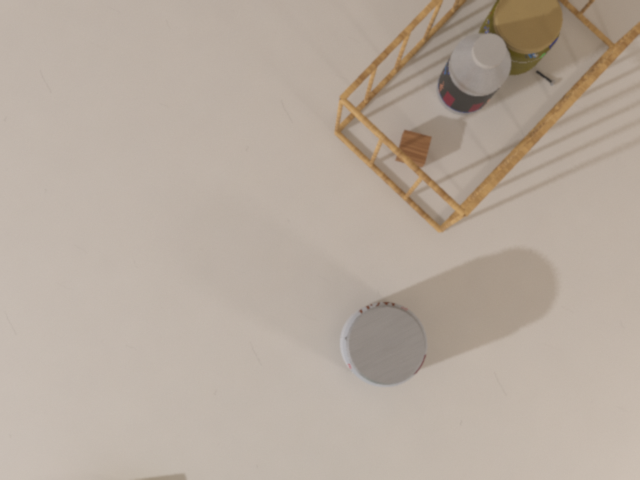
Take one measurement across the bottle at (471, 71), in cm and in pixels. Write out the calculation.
Actual size ≈ 5.3 cm
Endpoints: (450, 58), (497, 89)
Apparent size = √((497 − 450)² + (89 − 58)²) = 56 px
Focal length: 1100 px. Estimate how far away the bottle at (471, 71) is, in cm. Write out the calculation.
Distance = focal length × actual size ÷ apparent size = 1100 × 5.3 ÷ 56 = 104.1 cm
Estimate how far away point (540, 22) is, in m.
1.072
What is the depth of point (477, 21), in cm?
117.7
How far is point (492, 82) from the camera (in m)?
1.041
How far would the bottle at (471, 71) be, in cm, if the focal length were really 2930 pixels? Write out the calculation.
Distance = focal length × actual size ÷ apparent size = 2930 × 5.3 ÷ 56 = 277.3 cm
